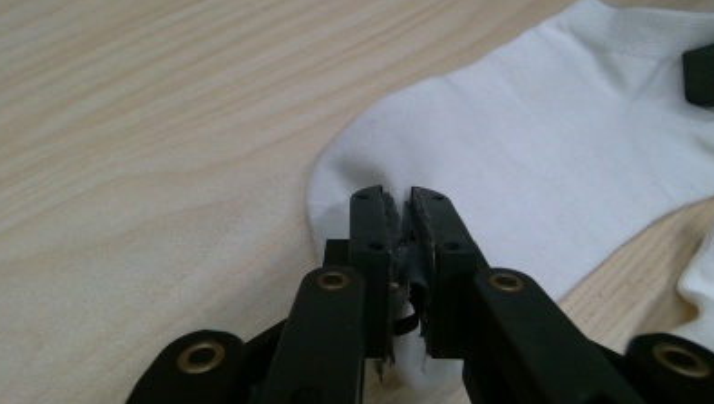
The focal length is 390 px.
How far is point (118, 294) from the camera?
104 mm

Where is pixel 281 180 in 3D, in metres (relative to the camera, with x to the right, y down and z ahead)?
(-0.023, -0.007, 0.123)

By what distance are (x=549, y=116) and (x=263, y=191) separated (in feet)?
0.328

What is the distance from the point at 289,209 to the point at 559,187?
0.082m

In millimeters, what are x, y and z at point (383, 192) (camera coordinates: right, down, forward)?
(7, -2, 100)

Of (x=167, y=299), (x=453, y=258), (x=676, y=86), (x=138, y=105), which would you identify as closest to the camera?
(x=453, y=258)

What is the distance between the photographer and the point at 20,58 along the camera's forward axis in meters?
0.132

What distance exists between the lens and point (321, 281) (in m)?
0.071

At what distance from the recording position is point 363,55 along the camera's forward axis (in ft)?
0.488

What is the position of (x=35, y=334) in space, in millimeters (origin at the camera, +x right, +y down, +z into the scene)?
(-80, 33, 98)

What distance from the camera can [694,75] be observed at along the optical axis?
0.468 feet

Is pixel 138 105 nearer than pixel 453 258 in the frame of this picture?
No

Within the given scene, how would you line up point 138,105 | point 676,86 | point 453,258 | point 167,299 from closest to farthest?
point 453,258, point 167,299, point 138,105, point 676,86

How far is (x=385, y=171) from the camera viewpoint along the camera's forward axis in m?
0.105

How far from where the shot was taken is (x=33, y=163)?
0.383ft

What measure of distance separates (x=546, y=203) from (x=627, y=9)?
0.109m

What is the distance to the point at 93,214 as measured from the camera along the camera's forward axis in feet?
0.368

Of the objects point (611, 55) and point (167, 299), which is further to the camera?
point (611, 55)

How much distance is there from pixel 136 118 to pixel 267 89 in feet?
0.140

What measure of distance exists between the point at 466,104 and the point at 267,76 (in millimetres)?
70

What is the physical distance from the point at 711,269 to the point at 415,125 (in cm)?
10.1

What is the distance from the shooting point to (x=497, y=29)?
6.42 inches

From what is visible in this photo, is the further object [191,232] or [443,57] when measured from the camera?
[443,57]
